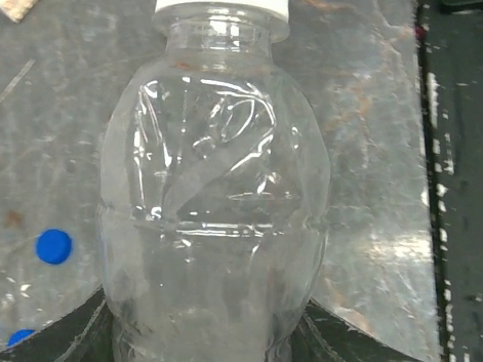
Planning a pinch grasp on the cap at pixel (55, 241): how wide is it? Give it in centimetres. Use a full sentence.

The physical width of the cap at pixel (55, 241) comes out to 3.1 centimetres.

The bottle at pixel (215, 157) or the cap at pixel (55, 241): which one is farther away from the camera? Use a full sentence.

Between the bottle at pixel (215, 157) and the cap at pixel (55, 241), the more distant from the lens is the cap.

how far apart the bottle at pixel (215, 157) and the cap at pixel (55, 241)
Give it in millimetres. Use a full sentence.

The segment joining the bottle at pixel (215, 157) and the cap at pixel (55, 241) has a length of 327 millimetres.

